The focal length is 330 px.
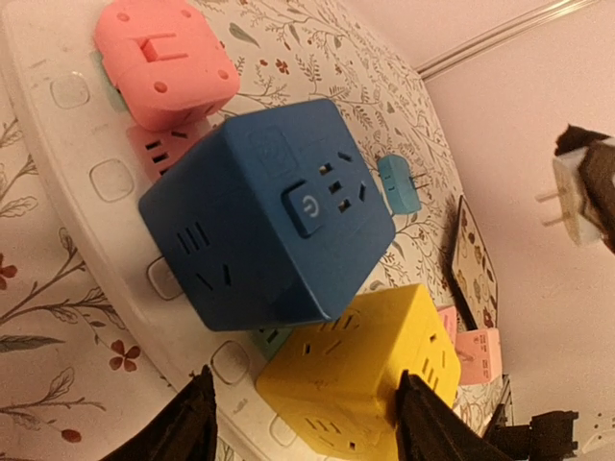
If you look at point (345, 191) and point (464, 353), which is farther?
point (464, 353)

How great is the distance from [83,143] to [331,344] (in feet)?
0.392

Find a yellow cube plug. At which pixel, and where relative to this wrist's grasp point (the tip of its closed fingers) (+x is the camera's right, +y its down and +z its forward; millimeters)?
[365, 370], offset (19, -5, 4)

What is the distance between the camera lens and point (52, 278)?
102mm

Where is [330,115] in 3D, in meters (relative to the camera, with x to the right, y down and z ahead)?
(0.009, -0.038, 0.109)

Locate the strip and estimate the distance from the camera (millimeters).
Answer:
[58,164], 89 millimeters

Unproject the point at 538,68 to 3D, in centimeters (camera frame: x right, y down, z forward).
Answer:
(51.4, -34.6, 53.6)

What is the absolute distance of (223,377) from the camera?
0.114 meters

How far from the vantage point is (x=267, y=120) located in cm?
8.4

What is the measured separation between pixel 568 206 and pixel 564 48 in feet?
2.292

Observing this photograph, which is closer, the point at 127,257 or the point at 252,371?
the point at 127,257

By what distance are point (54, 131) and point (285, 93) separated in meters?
0.193

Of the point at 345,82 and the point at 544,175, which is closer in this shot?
the point at 345,82

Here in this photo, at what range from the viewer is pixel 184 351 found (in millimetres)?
107

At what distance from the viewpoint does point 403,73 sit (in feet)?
1.821

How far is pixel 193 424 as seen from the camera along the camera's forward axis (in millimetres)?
73

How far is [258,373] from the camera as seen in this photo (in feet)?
0.414

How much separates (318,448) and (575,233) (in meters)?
0.155

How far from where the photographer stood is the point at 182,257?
103 mm
